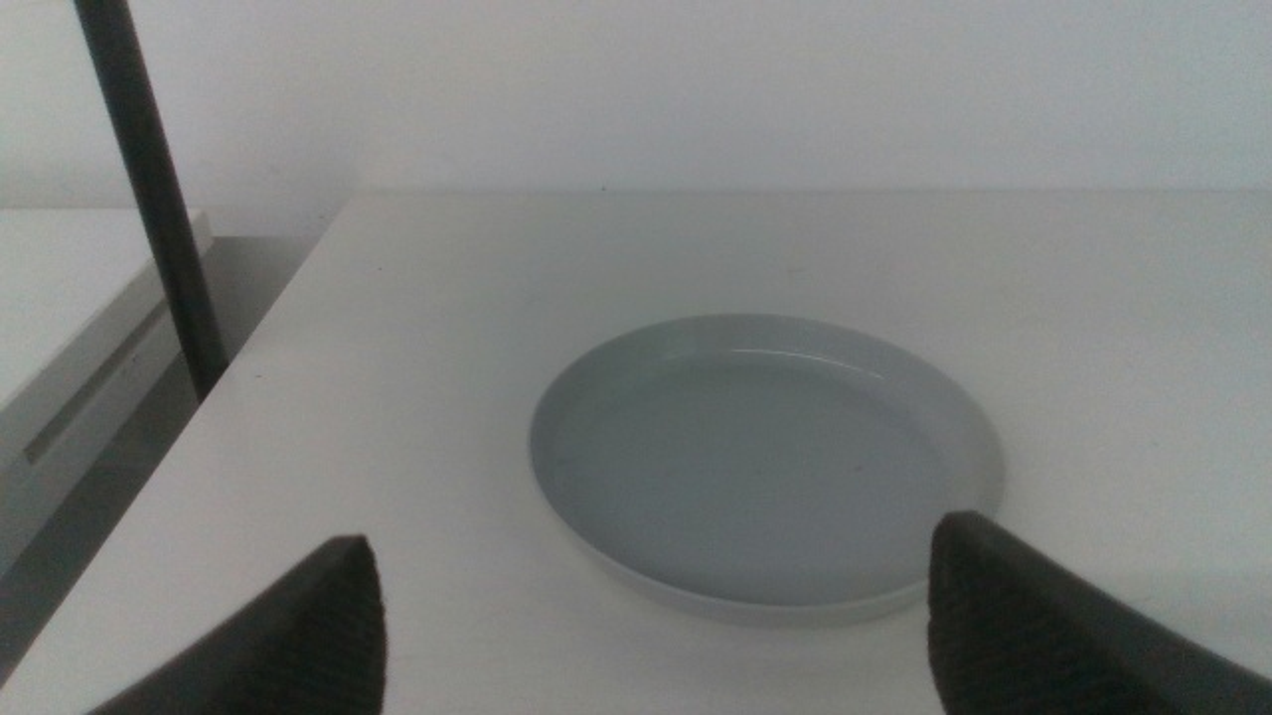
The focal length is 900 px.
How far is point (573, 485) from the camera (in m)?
0.365
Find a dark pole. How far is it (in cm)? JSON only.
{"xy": [191, 288], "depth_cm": 41.5}
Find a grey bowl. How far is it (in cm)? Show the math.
Position in the image: (762, 449)
Endpoints: (535, 469), (1002, 469)
Size in pixels = 1002 - 535 = 467 px
Physical size ≈ 18.5 cm
Depth = focal length × physical size / size in pixels = 900 × 18.5 / 467 = 35.7 cm
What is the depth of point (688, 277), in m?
0.529
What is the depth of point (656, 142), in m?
0.617
